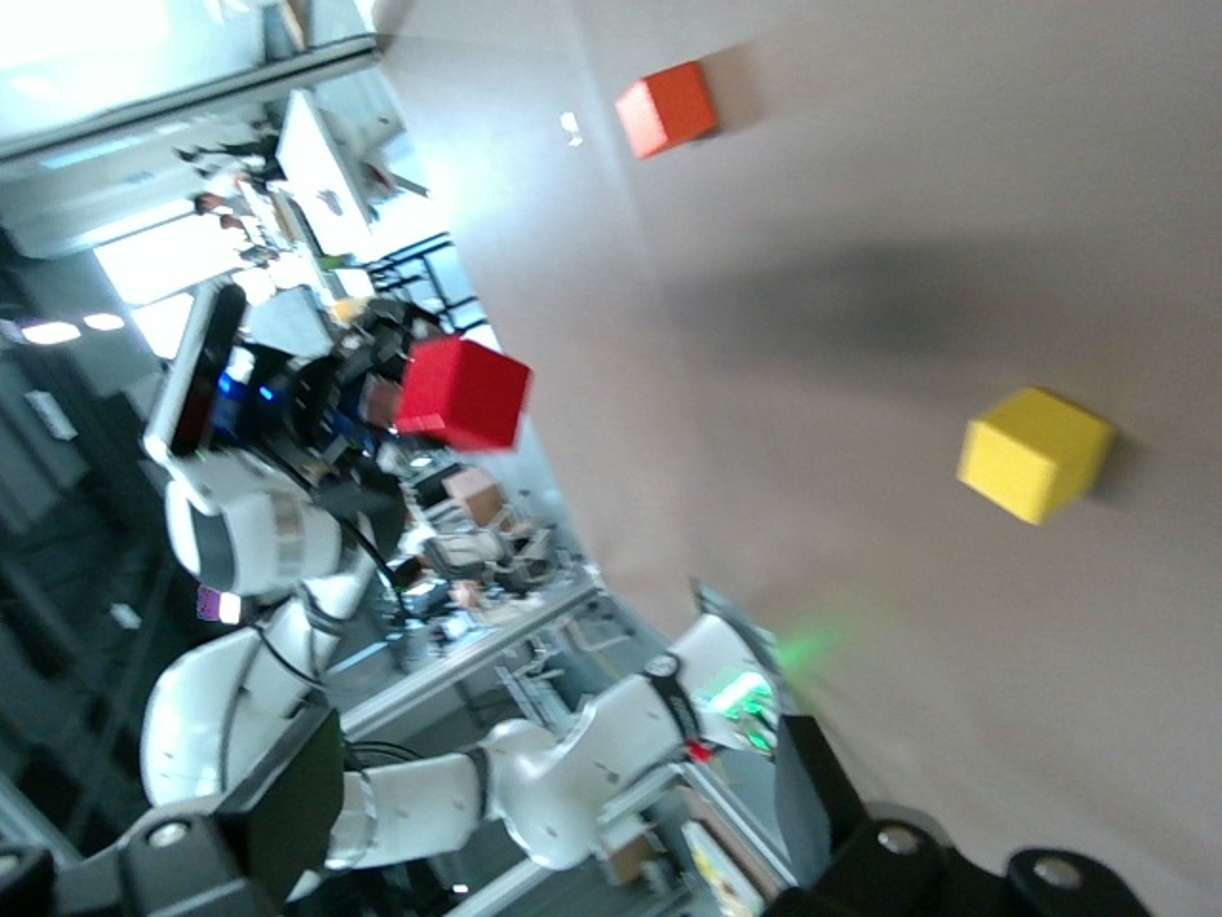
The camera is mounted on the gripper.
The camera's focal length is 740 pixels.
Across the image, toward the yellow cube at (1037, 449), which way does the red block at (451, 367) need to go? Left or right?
Right.
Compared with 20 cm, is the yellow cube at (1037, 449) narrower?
Yes.
